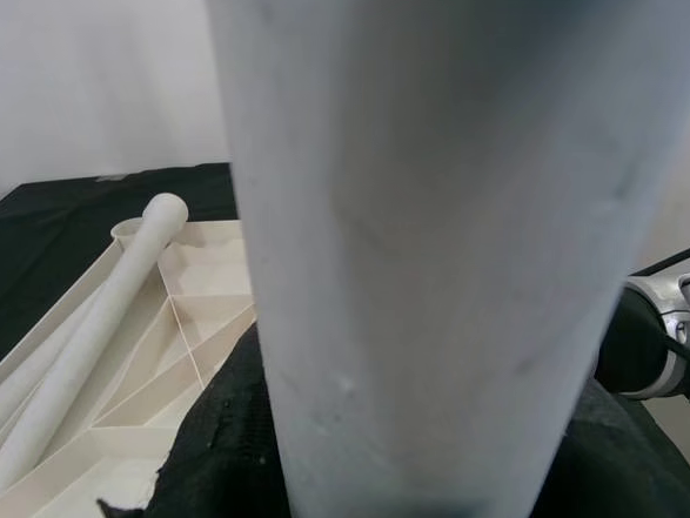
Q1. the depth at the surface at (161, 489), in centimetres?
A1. 6.2 centimetres.

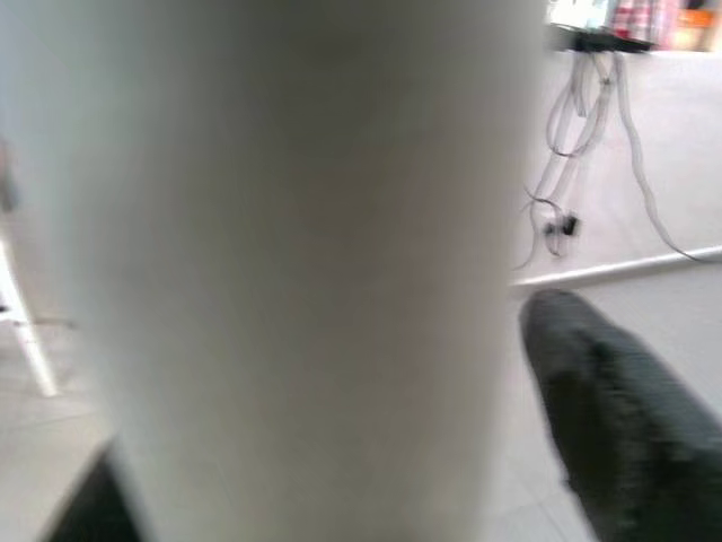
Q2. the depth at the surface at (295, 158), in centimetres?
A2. 7.0 centimetres.

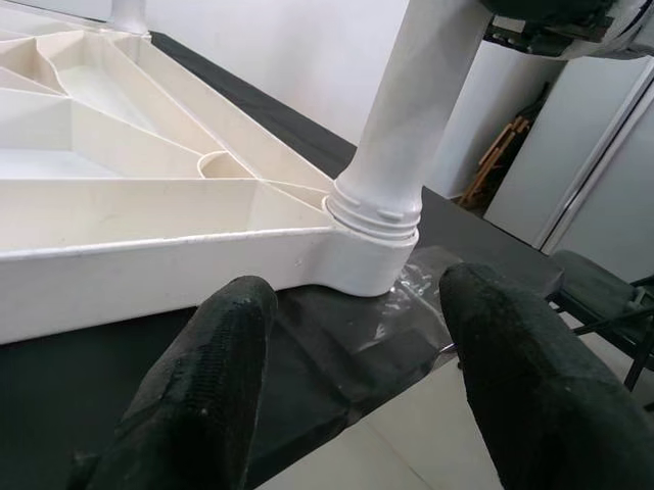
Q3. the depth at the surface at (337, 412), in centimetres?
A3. 17.0 centimetres.

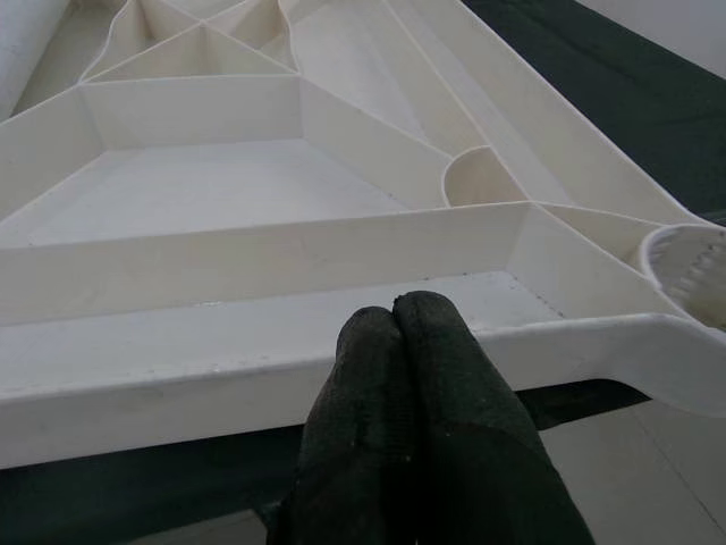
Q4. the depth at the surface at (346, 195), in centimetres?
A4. 24.7 centimetres.

